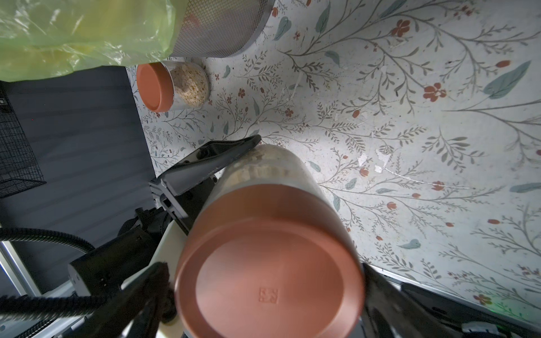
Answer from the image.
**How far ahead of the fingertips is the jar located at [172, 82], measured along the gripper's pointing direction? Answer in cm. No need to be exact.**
30 centimetres.

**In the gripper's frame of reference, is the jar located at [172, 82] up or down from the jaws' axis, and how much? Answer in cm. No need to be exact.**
Up 6 centimetres.

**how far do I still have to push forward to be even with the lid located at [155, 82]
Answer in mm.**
282 millimetres.

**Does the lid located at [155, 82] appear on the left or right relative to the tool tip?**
Left.

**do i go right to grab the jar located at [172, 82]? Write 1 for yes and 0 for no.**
0

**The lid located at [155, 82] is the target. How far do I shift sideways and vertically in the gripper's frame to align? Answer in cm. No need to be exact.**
Left 18 centimetres; up 6 centimetres.

